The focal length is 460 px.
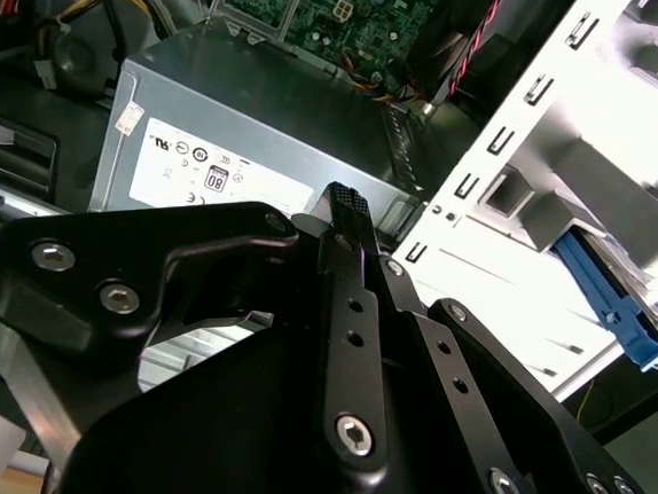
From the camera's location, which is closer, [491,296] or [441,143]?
[441,143]

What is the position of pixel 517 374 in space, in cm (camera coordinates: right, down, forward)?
(4.2, 2.9, 10.3)

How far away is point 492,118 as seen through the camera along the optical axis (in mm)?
173

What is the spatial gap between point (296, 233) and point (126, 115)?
4.77 inches

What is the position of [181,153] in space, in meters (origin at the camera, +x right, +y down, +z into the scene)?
(-0.066, -0.042, 0.199)

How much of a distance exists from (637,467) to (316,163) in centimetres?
207.2

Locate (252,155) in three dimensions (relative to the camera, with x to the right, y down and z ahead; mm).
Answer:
(-34, -41, 199)

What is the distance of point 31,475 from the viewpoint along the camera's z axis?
857mm

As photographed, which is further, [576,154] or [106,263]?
[576,154]

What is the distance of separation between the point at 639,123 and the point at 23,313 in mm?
405

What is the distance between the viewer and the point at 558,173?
35.5 cm

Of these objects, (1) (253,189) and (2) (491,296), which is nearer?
(1) (253,189)

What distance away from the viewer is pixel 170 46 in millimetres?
213

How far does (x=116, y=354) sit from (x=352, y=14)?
0.282m

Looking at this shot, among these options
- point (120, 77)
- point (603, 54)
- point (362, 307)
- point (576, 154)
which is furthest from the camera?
point (576, 154)

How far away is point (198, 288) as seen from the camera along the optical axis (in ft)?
0.318

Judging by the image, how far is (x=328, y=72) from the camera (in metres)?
0.312

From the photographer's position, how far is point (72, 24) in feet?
1.008

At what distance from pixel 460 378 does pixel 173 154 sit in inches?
6.35

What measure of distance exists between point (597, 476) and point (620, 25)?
1.084 ft

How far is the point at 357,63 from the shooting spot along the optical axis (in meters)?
0.308

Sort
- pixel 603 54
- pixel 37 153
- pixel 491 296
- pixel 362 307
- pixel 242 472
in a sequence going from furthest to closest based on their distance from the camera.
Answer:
pixel 491 296
pixel 603 54
pixel 37 153
pixel 362 307
pixel 242 472

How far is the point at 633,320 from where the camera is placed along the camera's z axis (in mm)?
270
